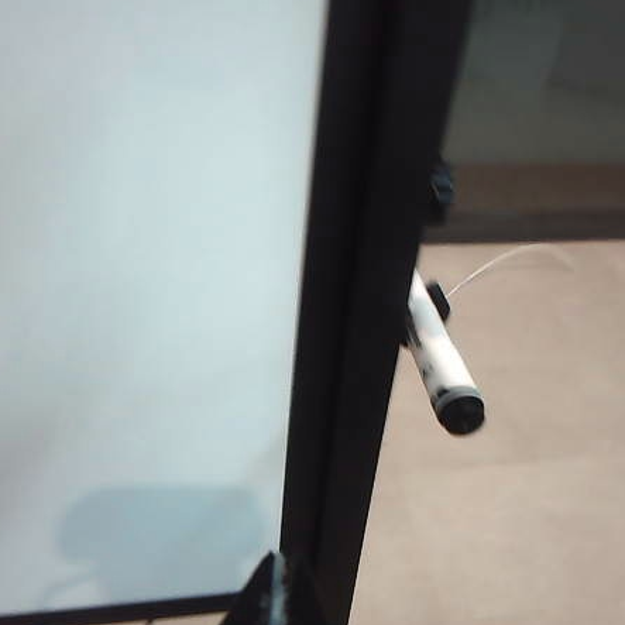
**Question:** Is the tool tip left of the marker pen at x=443, y=363? Reply YES or NO.
**Answer:** YES.

**Question:** Along the gripper's pointing direction, how far is the fingertip plane from the marker pen at x=443, y=363?
**Answer:** 0.107 m.

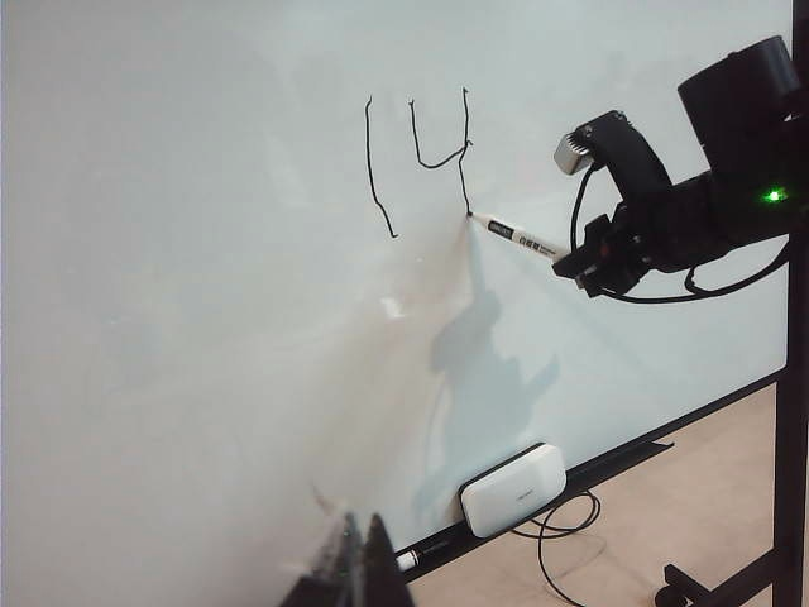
**Question:** Is the tool tip left of the whiteboard at x=191, y=253? Reply YES or NO.
**Answer:** NO.

**Question:** Along the gripper's pointing direction, how far is the fingertip plane from the whiteboard at x=191, y=253?
**Answer:** 0.362 m.

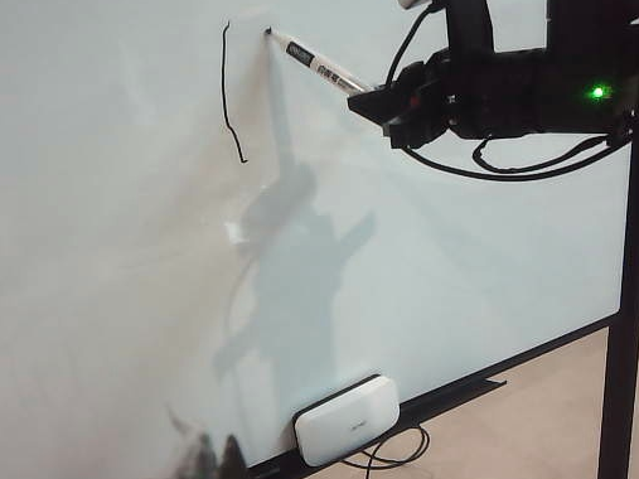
**Question:** Is the tool tip left of the pen at x=320, y=72? Reply YES or NO.
**Answer:** YES.

**Question:** Along the gripper's pointing direction, how far is the fingertip plane from the pen at x=320, y=72?
**Answer:** 0.438 m.

